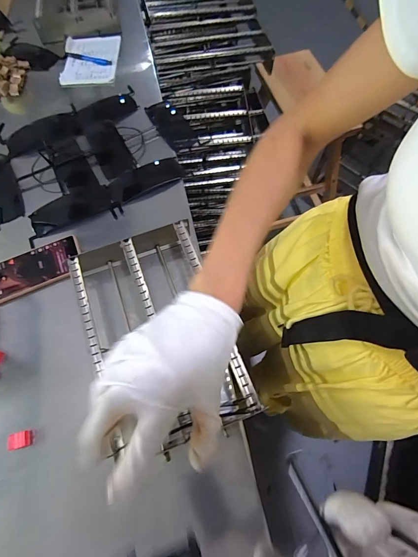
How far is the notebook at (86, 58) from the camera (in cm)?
78.8
